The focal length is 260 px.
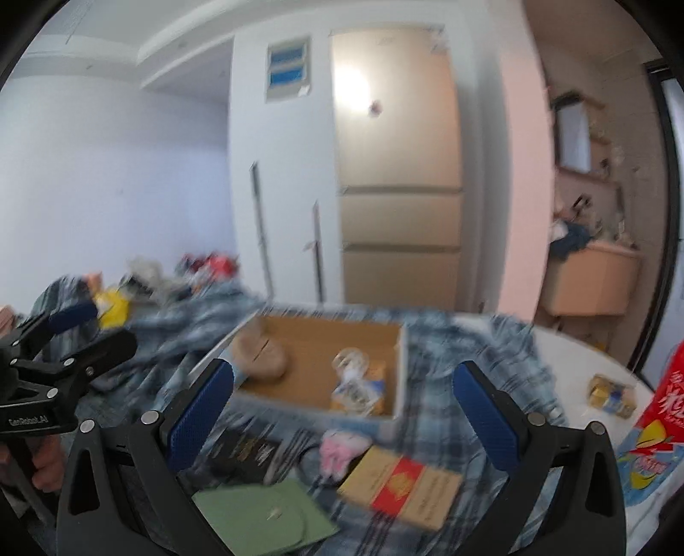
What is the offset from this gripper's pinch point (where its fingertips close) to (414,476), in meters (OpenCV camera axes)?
(0.058, 0.119, 0.038)

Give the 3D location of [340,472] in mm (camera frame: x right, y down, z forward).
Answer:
(0, 165, 189)

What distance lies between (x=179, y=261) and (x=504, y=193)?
3.165m

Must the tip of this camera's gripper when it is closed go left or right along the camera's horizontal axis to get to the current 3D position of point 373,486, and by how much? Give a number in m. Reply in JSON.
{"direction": "right", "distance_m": 0.024}

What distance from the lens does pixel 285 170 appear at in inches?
62.38

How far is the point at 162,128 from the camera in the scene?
2.031 metres

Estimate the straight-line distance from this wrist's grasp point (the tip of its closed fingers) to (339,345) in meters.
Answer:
0.274

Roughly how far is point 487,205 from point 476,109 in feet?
2.063

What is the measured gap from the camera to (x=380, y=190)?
102.4 cm

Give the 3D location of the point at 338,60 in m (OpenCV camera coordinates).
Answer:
(-0.010, -0.985, 0.840)

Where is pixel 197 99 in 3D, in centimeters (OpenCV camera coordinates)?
(-181.8, -236.6, 233.3)

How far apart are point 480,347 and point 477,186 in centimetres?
140.9

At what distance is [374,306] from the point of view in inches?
47.63

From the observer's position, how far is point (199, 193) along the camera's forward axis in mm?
2803

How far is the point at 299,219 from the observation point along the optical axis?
1686 mm

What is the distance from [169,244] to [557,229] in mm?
3394

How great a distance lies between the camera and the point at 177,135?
88.77 inches

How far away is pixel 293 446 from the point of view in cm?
22.6

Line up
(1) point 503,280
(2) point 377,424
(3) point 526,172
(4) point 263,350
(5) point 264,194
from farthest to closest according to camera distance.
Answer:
(5) point 264,194
(1) point 503,280
(3) point 526,172
(4) point 263,350
(2) point 377,424

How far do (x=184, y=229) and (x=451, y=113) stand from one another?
2969 millimetres

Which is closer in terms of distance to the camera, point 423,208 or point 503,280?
point 423,208

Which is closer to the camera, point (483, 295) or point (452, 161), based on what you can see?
point (452, 161)

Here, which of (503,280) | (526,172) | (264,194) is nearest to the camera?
(526,172)

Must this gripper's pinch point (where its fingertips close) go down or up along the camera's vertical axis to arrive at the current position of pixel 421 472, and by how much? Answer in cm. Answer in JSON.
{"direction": "down", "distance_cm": 11.8}

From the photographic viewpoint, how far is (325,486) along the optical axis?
7.15 inches

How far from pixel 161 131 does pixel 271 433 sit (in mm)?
3229

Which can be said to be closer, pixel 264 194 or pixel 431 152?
pixel 431 152
